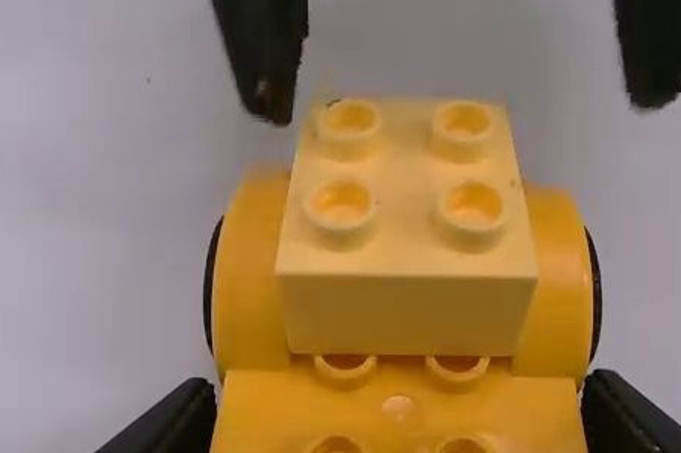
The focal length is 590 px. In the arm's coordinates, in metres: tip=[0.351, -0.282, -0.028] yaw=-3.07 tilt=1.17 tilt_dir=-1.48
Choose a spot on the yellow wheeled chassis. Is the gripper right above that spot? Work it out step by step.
Yellow wheeled chassis: pixel (398, 412)
Spot straight below the gripper: (398, 409)
Error right in the picture ~ 0.001 m
Error up in the picture ~ -0.006 m
Picture right, in the arm's axes = (cos(yaw), sin(yaw)) = (cos(-3.07), sin(-3.07)) = (-0.997, -0.072)
Picture up, in the arm's axes = (-sin(yaw), cos(yaw)) = (0.072, -0.997)
Move = error right * picture right + error up * picture up = 0.001 * (-0.997, -0.072) + (-0.006) * (0.072, -0.997) = (-0.001, 0.006) m
New position = tip + move = (0.351, -0.282) + (-0.001, 0.006) = (0.350, -0.276) m
Distance to move = sqrt((-0.001)**2 + 0.006**2) = 0.006 m
Lined up (within 0.02 m)? 0.006 < 0.02, so yes
